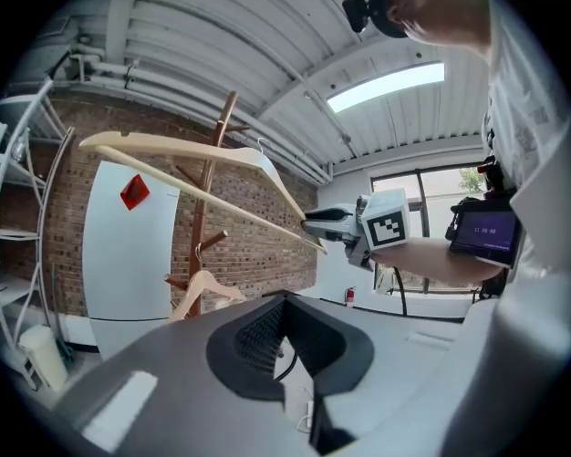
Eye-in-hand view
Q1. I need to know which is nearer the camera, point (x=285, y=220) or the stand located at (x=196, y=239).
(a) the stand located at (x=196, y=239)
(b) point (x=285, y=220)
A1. (a)

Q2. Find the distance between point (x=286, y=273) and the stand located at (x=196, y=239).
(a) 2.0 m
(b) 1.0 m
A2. (a)

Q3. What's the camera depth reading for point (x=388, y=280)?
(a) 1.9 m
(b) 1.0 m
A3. (a)

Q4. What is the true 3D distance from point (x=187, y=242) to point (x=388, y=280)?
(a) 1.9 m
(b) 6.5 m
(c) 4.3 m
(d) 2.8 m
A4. (d)

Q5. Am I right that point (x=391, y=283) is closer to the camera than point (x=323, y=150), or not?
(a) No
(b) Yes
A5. (b)

